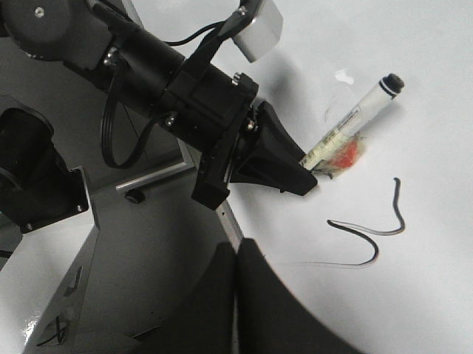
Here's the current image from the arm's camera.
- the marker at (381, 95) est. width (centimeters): 1.5
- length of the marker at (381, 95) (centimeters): 9.4
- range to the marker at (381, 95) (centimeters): 25.0
